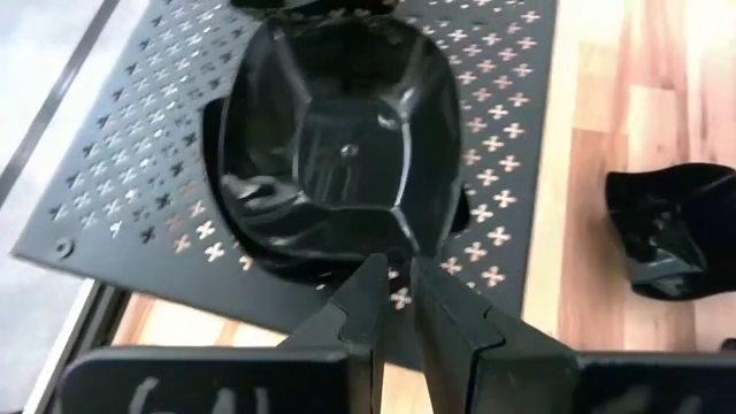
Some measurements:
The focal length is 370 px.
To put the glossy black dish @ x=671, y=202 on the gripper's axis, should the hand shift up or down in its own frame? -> down
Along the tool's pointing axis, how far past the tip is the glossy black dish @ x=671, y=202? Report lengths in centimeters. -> 15.1 centimeters
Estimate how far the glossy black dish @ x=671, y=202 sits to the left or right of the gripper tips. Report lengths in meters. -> 0.202 meters right
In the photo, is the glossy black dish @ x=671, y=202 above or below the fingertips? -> above
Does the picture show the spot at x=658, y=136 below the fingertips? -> no
